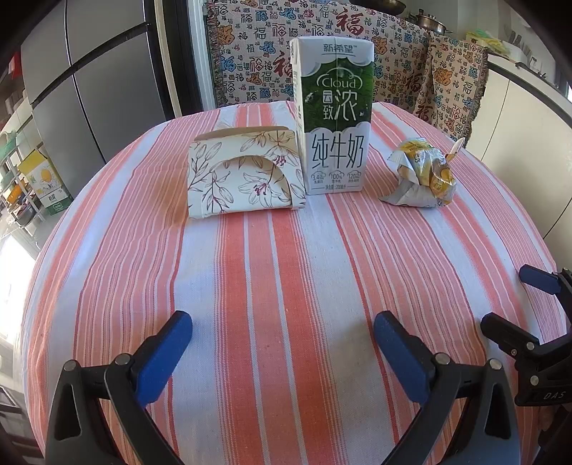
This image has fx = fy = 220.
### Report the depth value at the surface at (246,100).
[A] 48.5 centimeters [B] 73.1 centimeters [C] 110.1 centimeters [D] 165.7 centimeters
[B] 73.1 centimeters

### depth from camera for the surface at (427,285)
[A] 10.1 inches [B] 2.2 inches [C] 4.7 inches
[C] 4.7 inches

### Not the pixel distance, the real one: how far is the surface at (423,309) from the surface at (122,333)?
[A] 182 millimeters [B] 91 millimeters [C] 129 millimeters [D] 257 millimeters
[A] 182 millimeters

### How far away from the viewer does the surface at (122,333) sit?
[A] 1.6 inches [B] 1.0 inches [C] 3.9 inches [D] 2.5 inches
[C] 3.9 inches

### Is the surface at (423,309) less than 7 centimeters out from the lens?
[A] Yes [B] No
[B] No

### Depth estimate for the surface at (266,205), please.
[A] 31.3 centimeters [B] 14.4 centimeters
[B] 14.4 centimeters

